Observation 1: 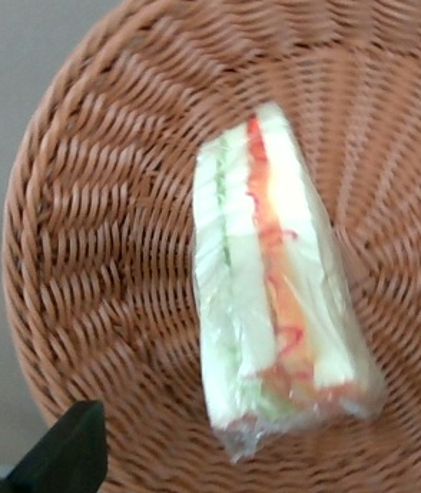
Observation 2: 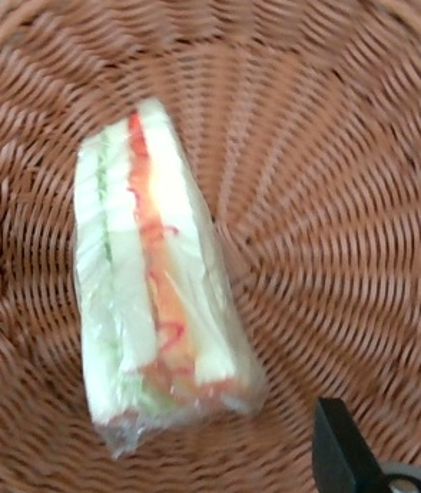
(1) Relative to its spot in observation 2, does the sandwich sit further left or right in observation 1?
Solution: right
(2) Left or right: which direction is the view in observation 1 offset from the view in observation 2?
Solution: left
